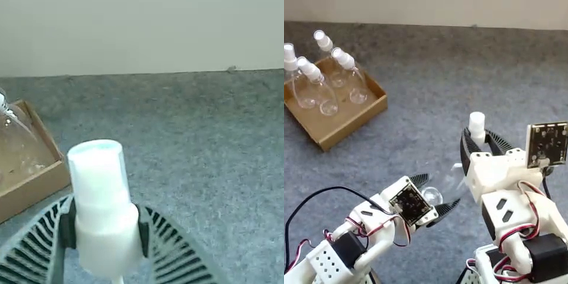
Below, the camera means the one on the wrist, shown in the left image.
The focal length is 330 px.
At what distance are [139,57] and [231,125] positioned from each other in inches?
7.22

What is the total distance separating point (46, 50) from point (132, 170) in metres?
0.271

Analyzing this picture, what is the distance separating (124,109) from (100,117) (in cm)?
3.5

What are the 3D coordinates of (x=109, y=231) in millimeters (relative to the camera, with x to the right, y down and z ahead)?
(-11, 31, 113)

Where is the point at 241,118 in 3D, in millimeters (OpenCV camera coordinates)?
(124, -29, 422)

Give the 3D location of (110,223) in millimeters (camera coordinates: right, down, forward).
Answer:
(-11, 28, 113)

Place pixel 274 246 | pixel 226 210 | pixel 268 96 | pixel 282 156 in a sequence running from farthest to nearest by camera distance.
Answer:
1. pixel 268 96
2. pixel 282 156
3. pixel 226 210
4. pixel 274 246

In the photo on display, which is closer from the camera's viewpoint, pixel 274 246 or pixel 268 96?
pixel 274 246

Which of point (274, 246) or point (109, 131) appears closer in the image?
point (274, 246)

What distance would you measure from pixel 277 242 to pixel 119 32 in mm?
344

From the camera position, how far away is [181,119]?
437mm

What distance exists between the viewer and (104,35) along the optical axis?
0.494 m

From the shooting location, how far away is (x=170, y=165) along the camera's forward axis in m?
0.389

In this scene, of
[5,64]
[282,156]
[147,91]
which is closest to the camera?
[282,156]

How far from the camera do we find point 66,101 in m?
0.499

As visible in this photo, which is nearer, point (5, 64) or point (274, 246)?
point (274, 246)

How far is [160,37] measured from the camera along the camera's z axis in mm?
480

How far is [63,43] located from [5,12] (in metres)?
0.095

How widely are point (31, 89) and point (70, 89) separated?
0.070 m

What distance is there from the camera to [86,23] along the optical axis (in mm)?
484

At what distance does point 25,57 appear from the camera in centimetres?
54.9

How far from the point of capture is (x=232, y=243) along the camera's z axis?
318 mm

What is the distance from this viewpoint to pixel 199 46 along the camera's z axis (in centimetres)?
48.0
